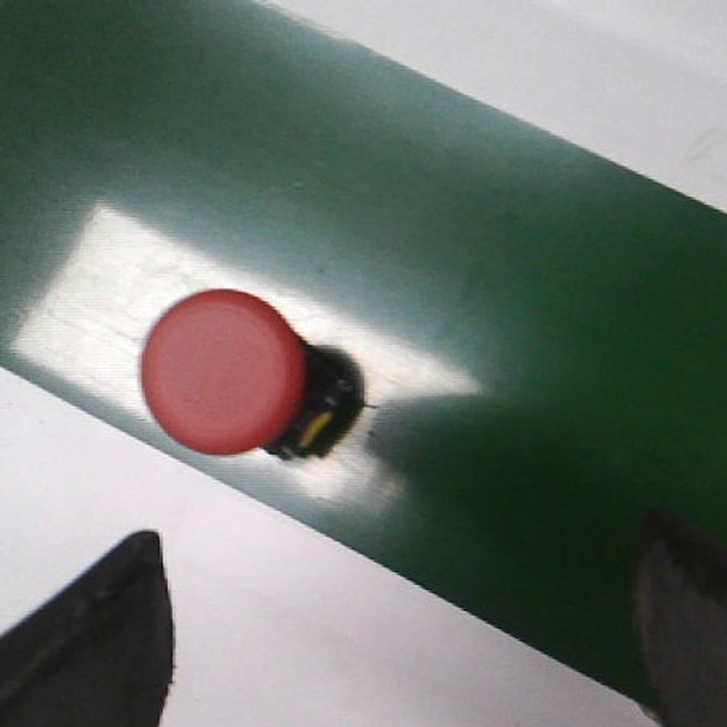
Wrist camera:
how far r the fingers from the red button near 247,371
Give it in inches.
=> 1.6
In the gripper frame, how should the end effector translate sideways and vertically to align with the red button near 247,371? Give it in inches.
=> left 1.0 / up 1.1
